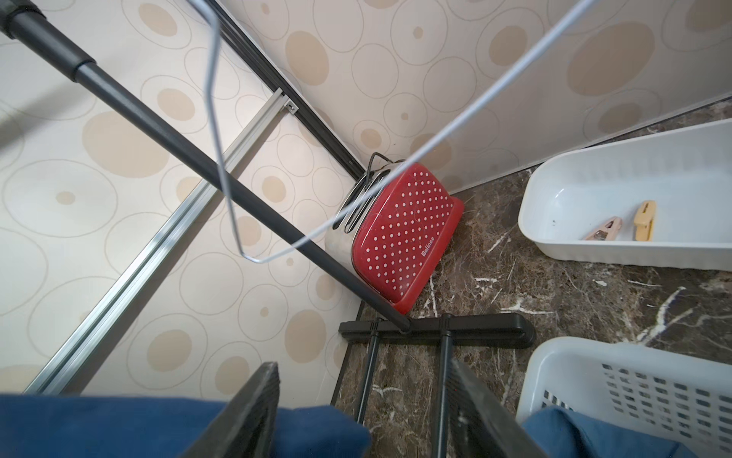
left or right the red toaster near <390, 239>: right
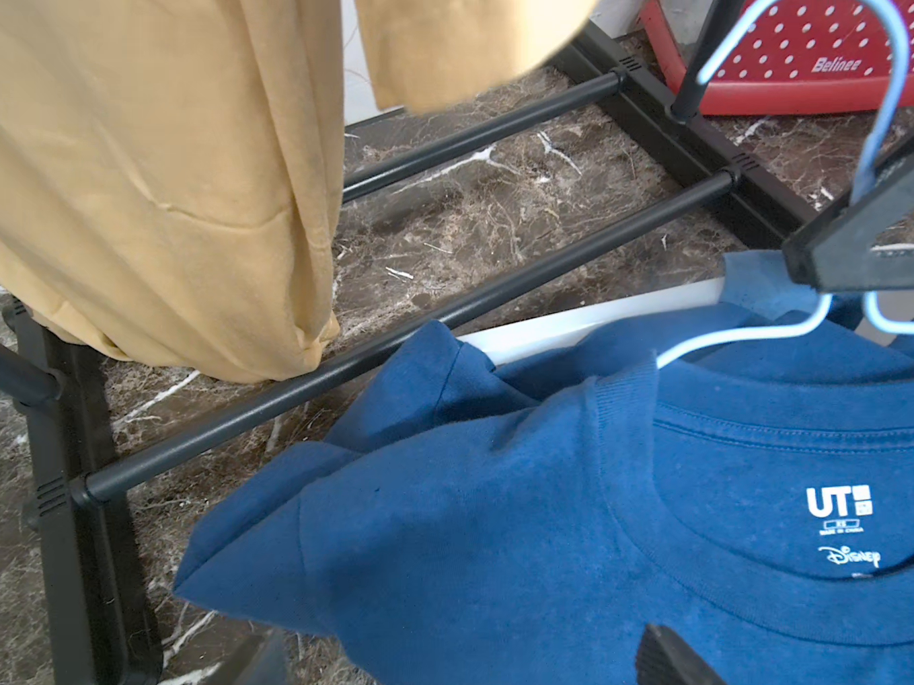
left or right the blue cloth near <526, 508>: right
